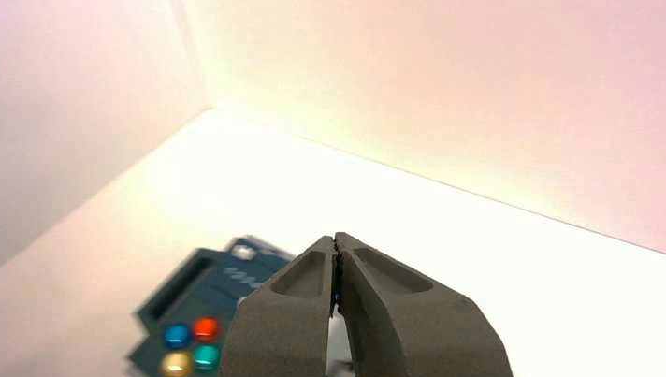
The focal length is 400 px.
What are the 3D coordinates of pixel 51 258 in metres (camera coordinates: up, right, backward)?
(-0.120, -0.480, -0.648)

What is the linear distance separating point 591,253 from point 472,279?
0.577 ft

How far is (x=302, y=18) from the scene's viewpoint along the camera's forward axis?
0.645 m

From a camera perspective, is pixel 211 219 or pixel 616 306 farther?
pixel 211 219

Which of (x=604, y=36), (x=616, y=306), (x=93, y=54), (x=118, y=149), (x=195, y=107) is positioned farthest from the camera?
(x=195, y=107)

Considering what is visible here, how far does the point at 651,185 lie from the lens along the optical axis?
1.722 ft

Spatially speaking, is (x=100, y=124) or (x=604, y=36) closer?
(x=604, y=36)

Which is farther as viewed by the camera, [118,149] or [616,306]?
[118,149]

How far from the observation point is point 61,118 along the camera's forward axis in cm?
65.7

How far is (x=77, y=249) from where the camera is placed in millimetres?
659

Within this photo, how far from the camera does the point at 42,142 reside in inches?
25.27

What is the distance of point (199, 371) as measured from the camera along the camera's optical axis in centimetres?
44.7

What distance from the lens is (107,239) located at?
0.669m

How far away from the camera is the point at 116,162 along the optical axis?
77.8 centimetres

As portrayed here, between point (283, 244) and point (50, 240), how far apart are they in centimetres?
43.1

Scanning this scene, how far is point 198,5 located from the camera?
2.483ft

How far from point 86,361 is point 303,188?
418mm

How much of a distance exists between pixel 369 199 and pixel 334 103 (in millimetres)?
187

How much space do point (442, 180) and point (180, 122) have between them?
1.925 feet

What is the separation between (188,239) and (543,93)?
0.571m

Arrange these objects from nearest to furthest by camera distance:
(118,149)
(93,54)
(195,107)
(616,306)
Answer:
(616,306) < (93,54) < (118,149) < (195,107)

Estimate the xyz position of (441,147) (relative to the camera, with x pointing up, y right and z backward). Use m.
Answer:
(0.068, 0.175, -0.660)

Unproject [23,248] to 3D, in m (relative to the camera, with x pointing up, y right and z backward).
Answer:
(-0.106, -0.548, -0.668)
